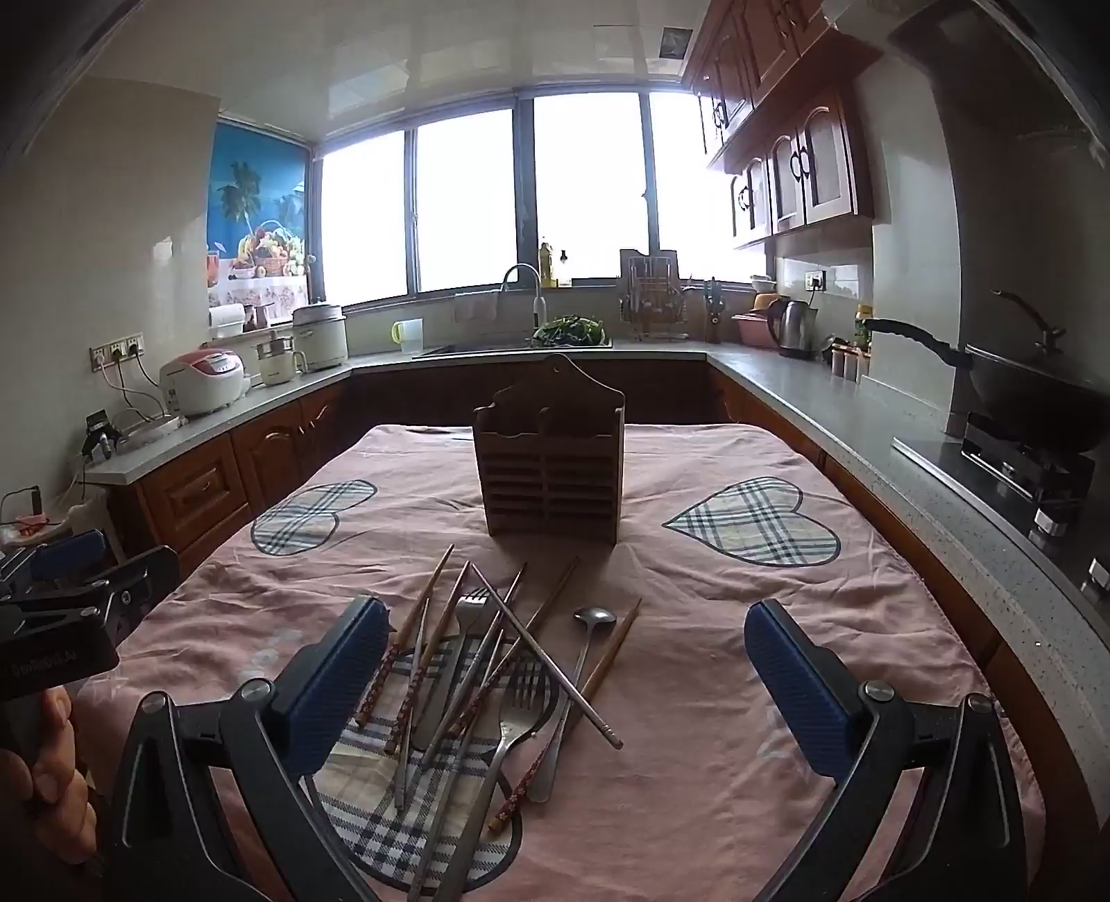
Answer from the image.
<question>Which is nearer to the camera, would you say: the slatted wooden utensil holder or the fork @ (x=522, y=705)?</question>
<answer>fork</answer>
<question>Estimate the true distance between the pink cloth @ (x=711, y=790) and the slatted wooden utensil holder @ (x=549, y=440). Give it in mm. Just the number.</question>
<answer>330</answer>
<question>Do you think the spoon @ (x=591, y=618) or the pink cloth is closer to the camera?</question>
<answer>pink cloth</answer>
